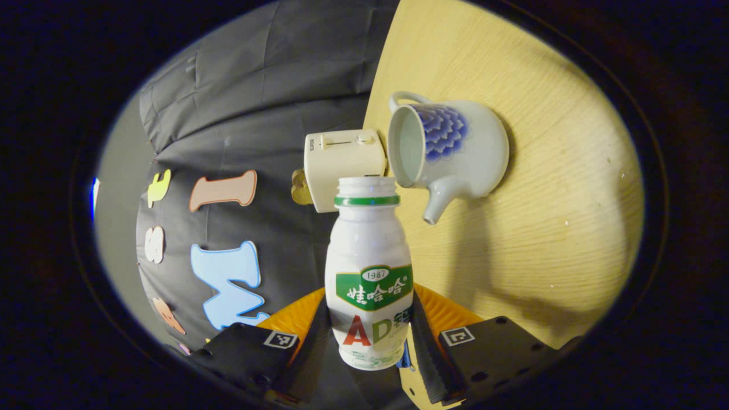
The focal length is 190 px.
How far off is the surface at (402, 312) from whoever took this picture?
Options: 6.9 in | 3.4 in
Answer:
3.4 in
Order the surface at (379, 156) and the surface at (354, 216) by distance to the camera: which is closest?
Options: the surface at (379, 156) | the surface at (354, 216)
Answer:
the surface at (354, 216)
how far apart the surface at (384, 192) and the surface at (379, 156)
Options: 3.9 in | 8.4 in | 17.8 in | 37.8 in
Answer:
8.4 in
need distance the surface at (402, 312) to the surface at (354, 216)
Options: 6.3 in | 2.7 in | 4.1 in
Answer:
2.7 in
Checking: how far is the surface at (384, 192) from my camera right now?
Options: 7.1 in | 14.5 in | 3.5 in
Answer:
3.5 in
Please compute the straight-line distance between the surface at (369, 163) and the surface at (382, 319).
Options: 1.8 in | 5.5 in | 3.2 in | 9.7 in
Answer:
9.7 in
